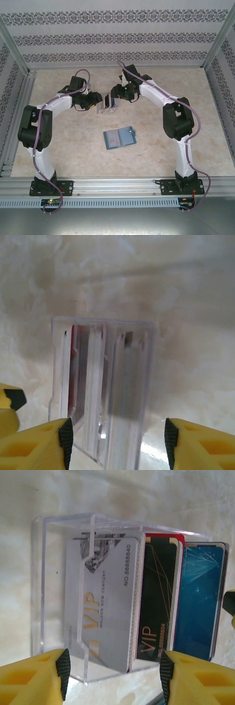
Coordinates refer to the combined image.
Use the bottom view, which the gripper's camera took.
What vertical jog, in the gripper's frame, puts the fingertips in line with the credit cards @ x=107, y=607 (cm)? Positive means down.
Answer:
-0.5
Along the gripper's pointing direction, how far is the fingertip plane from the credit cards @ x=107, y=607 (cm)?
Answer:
4.1
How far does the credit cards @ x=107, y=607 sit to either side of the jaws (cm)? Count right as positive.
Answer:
-0.5
